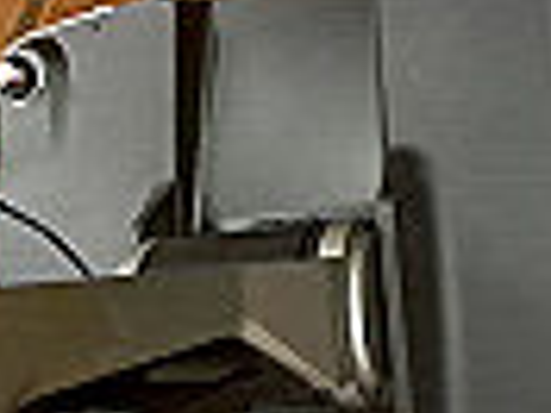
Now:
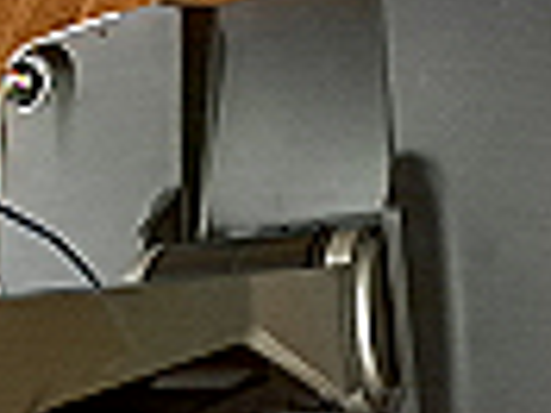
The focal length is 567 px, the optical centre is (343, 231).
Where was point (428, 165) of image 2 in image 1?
[422, 159]
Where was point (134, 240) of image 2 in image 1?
[128, 234]
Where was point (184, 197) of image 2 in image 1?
[178, 190]
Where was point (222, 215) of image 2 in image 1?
[216, 209]
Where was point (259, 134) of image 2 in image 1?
[254, 128]
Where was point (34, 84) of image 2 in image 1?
[28, 78]
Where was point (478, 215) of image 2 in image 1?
[472, 209]
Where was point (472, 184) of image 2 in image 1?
[466, 178]
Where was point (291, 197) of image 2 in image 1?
[285, 191]
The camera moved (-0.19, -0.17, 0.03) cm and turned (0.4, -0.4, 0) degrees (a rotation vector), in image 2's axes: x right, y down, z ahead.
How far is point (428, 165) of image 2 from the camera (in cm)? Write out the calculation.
In image 1: (422, 159)
Lens distortion: small
Corrected for the turn = (422, 159) rotated by (-0.4, 0.4, 0) degrees = (426, 163)
Parallax in x = 426 − 428 = -2 px, too small to triangulate
Depth ≈ 40.2 cm
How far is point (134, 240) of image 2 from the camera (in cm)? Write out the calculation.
In image 1: (128, 234)
Lens distortion: small
Corrected for the turn = (128, 234) rotated by (-0.4, 0.4, 0) degrees = (133, 238)
Parallax in y = 238 − 240 = -2 px, too small to triangulate
Depth ≈ 49.4 cm
